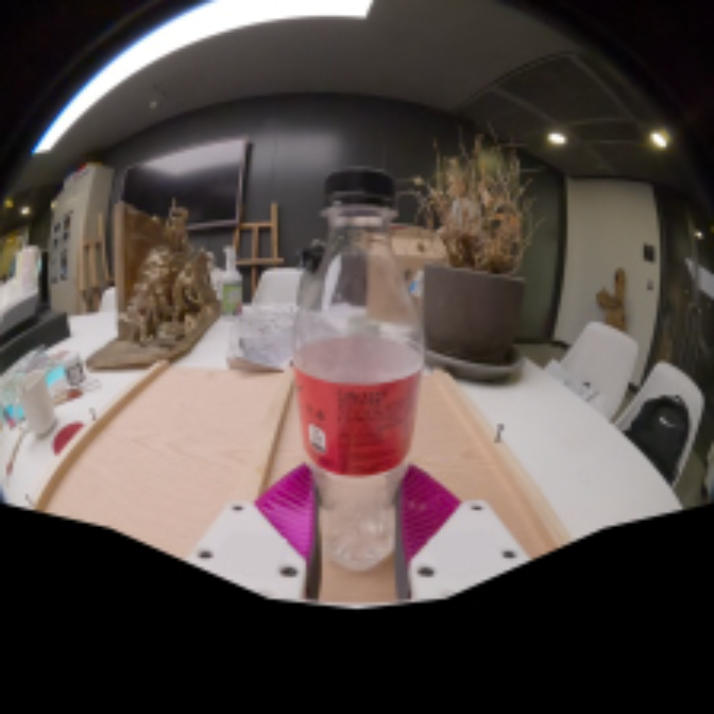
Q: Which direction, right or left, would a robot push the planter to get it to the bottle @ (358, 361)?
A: left
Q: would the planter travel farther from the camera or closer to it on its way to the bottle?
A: closer
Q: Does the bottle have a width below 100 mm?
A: yep
